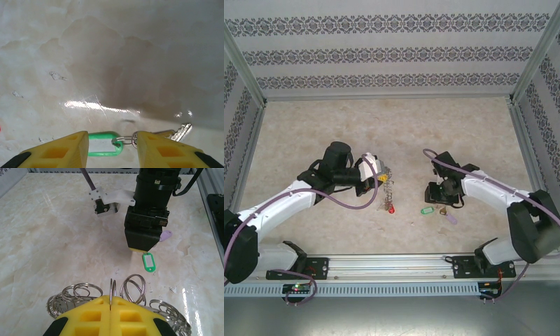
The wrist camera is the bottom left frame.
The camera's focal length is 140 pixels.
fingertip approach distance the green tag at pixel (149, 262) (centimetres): 19.3
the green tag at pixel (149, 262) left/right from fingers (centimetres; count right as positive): +8.4
